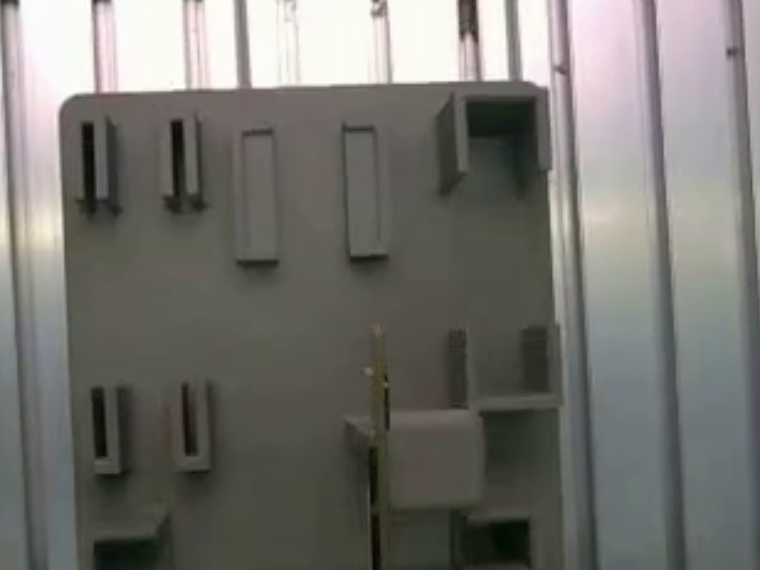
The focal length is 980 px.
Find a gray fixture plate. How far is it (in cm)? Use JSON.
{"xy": [250, 228], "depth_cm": 40.6}
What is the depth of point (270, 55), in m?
0.423
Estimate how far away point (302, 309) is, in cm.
41.5
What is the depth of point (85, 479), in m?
0.412
